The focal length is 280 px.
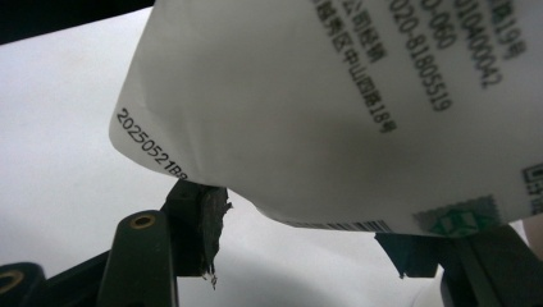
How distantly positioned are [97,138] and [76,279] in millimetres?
162

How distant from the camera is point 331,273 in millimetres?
141

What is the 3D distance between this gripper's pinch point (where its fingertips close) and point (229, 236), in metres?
0.062

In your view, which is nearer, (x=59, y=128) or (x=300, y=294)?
(x=300, y=294)

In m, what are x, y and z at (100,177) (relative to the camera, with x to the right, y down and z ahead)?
(-0.105, 0.015, 0.170)

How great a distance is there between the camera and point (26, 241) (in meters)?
0.136

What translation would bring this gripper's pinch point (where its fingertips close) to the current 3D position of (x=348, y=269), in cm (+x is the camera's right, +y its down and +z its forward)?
(3.1, 5.4, 3.1)

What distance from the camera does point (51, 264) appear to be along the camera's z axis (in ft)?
0.423

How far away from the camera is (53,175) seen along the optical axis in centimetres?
16.7

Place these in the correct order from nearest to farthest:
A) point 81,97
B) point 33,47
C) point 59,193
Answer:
point 59,193 < point 81,97 < point 33,47

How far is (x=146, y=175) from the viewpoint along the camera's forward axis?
175 mm

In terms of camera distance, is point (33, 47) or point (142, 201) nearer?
point (142, 201)

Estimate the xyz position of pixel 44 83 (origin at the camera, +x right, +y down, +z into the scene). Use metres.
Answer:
(-0.196, -0.060, 0.239)

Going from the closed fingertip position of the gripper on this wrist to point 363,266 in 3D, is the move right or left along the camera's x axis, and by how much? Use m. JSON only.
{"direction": "right", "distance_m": 0.039}

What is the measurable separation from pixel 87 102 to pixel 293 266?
20.7cm

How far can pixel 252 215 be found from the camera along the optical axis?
161 mm

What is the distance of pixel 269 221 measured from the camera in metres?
0.159

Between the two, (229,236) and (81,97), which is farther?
(81,97)

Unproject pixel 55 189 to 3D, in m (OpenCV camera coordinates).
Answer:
(-0.124, 0.021, 0.160)

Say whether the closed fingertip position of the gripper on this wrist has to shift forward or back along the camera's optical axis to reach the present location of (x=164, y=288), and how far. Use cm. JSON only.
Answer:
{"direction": "back", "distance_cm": 6.2}

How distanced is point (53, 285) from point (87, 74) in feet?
0.849

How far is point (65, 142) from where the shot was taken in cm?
18.9

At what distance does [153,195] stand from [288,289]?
94mm

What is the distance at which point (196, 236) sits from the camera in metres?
0.074

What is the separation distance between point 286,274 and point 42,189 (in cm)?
14.5

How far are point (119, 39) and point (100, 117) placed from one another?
0.526ft

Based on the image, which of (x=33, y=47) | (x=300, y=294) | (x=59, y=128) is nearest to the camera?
(x=300, y=294)
